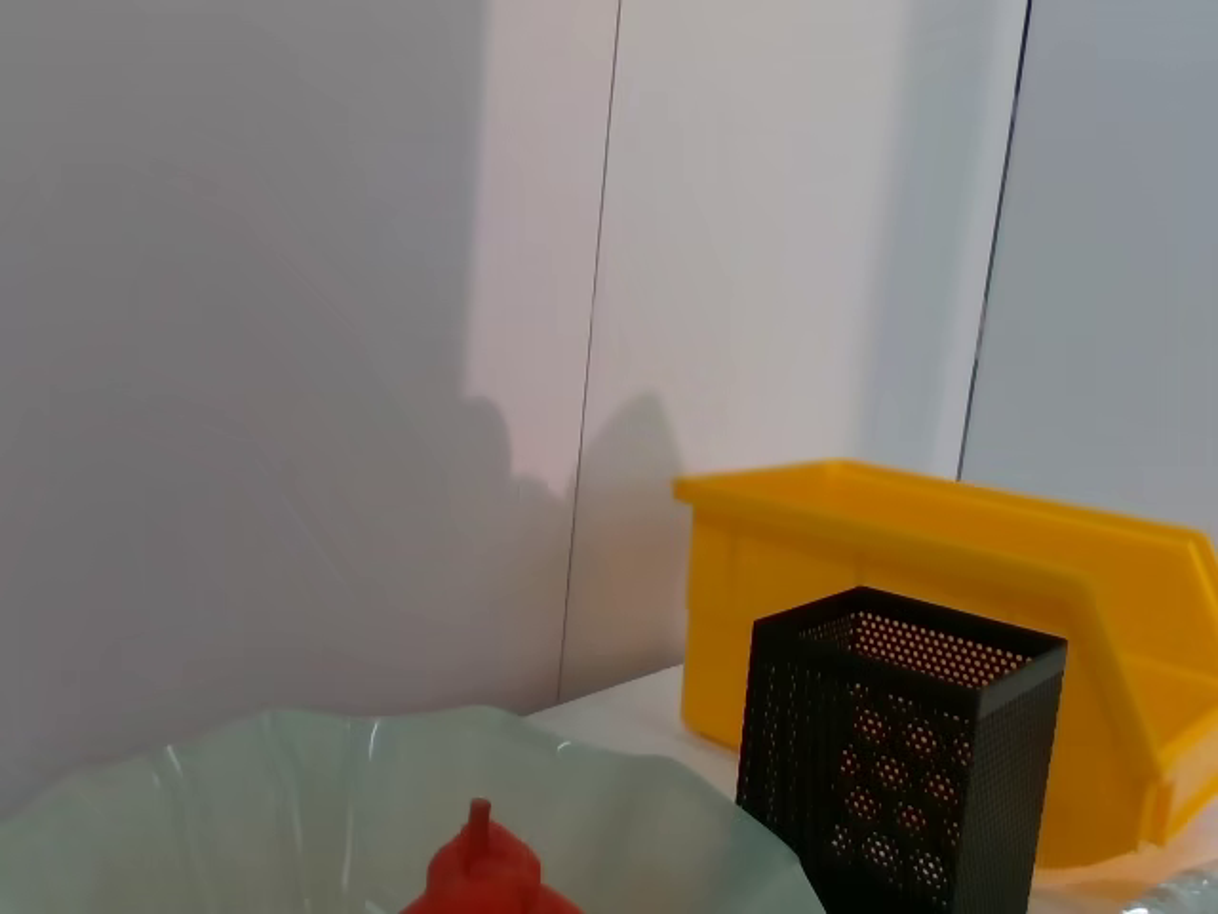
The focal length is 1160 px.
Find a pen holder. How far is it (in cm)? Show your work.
Position in the image: (895, 777)
Edge pixels: (743, 737), (1047, 775)
Apparent size = √((1047 - 743)² + (775 - 737)²) = 306 px
Physical size ≈ 9.2 cm
Depth = focal length · physical size / apparent size = 1160 · 9.2 / 306 = 34.9 cm
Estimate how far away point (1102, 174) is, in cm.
77.2
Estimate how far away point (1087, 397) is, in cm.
79.0
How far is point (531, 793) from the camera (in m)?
0.374
